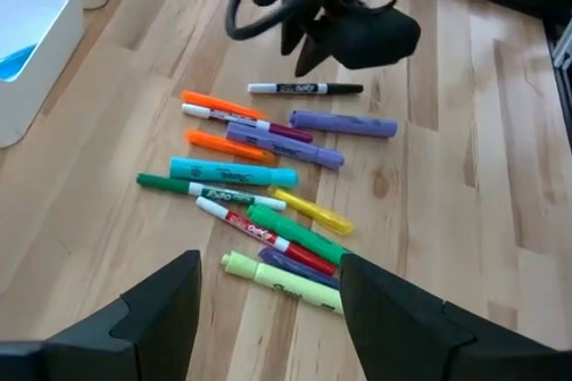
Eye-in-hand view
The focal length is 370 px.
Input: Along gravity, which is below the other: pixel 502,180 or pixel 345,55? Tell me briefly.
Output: Pixel 502,180 is lower.
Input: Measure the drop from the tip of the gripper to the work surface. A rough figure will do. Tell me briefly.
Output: The tips are 202 mm up.
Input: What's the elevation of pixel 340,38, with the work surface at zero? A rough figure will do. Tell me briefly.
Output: It's 125 mm up.
